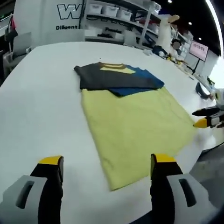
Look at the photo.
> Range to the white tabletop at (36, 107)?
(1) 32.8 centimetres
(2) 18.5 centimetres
(2)
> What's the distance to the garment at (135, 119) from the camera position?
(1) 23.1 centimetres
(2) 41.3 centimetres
(1)
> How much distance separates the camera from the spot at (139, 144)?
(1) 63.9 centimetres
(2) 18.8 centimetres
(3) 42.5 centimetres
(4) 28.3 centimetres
(2)
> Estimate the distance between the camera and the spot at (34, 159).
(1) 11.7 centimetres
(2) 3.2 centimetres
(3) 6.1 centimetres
(1)
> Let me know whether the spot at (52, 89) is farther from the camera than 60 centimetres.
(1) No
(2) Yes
(1)
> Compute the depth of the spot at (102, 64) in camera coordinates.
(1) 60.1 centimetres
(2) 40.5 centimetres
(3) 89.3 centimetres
(2)
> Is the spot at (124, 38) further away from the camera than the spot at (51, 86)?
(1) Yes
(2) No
(1)
